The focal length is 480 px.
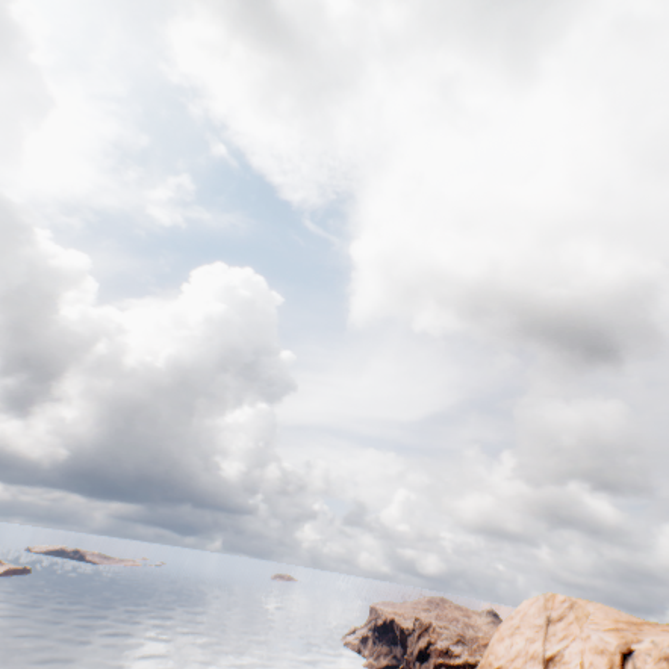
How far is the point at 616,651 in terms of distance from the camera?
3837 cm

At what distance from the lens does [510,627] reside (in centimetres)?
5543

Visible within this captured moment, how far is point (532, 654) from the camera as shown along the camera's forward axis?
1973 inches

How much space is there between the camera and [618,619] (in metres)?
43.2

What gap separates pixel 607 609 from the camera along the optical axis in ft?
150

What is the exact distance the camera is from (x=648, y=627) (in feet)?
137

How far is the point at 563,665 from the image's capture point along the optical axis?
150 ft

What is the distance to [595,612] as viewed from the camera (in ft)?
149

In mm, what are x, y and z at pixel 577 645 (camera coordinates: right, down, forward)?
(24353, 30951, 45899)

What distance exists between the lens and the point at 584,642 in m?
42.1
